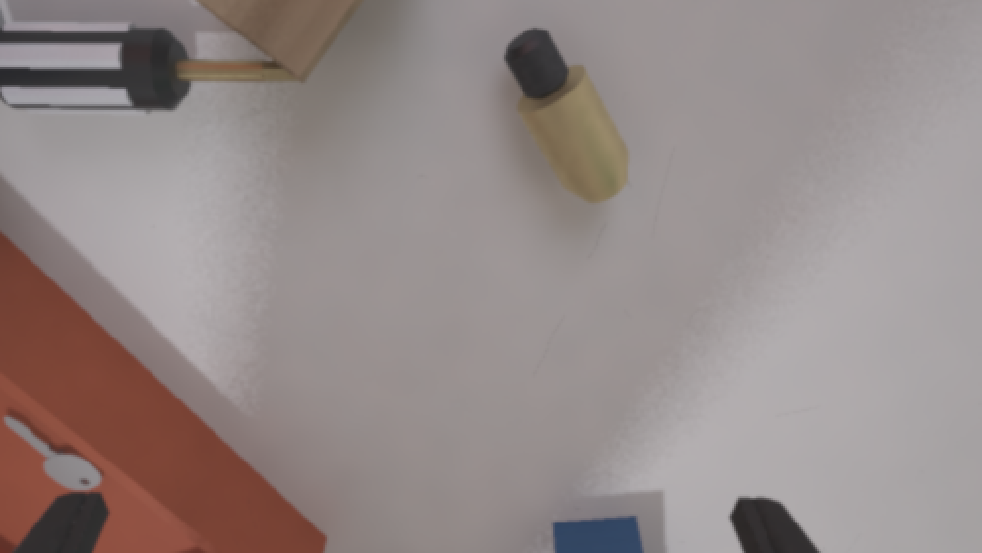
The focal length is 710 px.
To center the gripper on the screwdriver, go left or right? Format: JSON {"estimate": "left"}
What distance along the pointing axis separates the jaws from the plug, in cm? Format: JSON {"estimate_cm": 8.4}
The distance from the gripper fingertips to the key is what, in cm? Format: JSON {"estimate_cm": 21.3}
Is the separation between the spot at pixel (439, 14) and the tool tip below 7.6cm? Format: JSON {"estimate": false}
